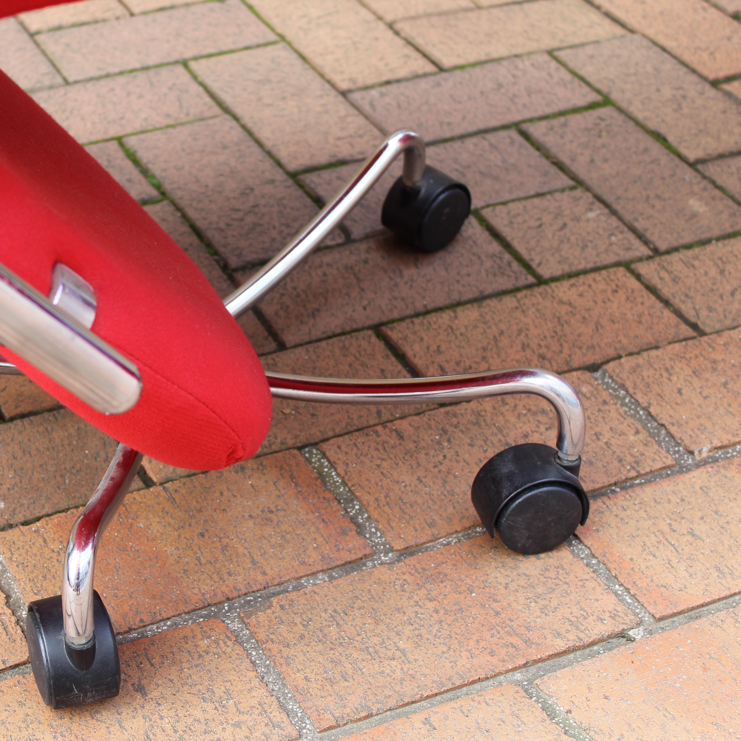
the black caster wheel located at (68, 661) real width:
4.8 centimetres
